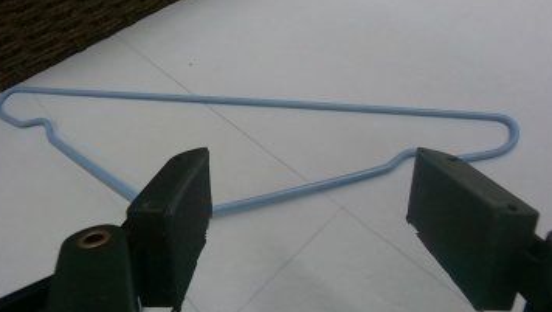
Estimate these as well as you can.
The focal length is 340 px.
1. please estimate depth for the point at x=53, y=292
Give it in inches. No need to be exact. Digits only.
2
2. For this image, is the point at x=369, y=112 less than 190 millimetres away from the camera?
no
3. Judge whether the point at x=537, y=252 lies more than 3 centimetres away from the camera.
yes
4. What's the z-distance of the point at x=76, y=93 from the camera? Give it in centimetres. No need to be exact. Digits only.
28
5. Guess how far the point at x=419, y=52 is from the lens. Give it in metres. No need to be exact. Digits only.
0.27
